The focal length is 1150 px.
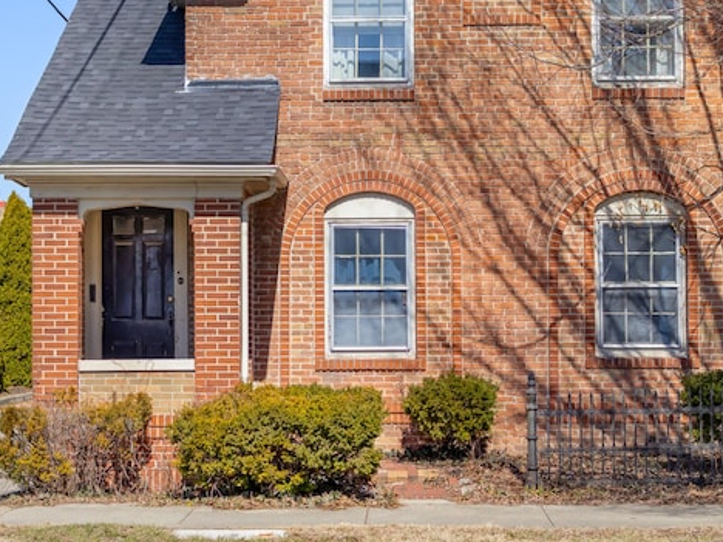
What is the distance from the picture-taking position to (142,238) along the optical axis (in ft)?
49.6

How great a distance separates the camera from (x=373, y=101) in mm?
14615

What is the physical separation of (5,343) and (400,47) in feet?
47.4

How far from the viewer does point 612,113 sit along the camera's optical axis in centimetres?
1465

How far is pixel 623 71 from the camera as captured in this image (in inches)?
579

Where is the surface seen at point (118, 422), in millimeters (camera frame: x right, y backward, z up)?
(-2565, -12070, -1597)

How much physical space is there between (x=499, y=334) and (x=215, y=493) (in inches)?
173

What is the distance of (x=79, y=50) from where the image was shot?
15.1m

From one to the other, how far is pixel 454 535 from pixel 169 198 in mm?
5360

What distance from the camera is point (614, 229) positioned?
581 inches

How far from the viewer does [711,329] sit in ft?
47.9

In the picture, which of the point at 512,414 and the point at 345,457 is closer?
the point at 345,457

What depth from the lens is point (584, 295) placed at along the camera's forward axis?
1462 cm

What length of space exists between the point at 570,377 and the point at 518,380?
65cm

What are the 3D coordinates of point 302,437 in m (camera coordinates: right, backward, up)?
(-0.61, -11.72, -1.70)

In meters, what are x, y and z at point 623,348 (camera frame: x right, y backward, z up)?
(3.29, -14.67, -0.97)

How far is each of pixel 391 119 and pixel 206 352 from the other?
3.86 m

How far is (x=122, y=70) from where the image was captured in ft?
48.5

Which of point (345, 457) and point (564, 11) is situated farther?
point (564, 11)

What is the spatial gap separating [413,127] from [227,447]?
508cm
